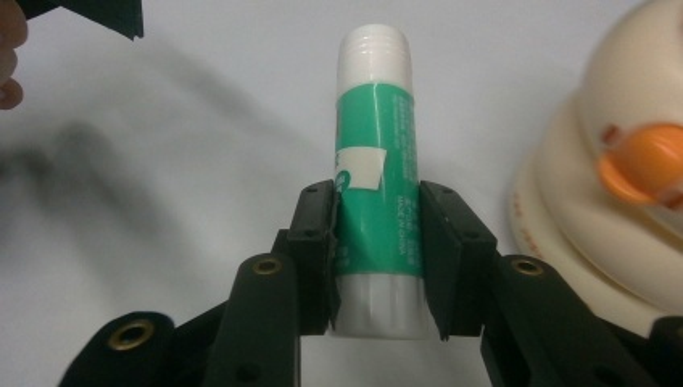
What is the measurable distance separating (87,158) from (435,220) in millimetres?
220

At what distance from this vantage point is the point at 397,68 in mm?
99

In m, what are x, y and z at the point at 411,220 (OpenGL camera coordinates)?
(0.017, -0.006, -0.083)

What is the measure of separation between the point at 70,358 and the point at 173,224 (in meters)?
0.071

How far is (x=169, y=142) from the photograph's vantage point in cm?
21.3

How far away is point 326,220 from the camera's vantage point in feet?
0.240

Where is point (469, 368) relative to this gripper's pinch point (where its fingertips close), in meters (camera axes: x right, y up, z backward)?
(0.044, -0.065, -0.030)

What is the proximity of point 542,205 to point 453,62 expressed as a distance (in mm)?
135

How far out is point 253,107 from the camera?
8.82 inches

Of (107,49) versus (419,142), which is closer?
(419,142)

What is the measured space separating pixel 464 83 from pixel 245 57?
153 mm

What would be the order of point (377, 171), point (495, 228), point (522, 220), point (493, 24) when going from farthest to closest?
point (493, 24), point (495, 228), point (522, 220), point (377, 171)

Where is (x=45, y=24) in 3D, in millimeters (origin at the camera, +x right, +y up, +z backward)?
(-239, 136, -283)

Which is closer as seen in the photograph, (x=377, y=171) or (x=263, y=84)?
(x=377, y=171)

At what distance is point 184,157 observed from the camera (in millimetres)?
206

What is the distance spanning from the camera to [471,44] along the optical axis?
9.64 inches

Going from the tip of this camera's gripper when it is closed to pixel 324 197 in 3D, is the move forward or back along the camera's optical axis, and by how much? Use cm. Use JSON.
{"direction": "back", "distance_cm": 3.0}

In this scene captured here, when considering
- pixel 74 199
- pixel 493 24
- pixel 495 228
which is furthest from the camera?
pixel 493 24

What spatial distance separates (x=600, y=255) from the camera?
0.115 metres

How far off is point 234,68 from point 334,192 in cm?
19.4

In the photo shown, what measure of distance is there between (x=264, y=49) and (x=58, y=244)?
176 mm

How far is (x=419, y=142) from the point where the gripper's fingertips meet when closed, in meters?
0.104

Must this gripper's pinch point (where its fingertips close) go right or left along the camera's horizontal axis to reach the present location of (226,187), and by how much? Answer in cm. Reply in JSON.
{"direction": "left", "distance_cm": 7.2}

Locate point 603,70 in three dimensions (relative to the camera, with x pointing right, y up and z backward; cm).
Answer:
(7.9, 3.7, -10.5)

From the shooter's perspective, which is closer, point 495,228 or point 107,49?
point 495,228

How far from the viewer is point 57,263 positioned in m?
0.175

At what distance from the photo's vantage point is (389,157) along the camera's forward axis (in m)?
0.087
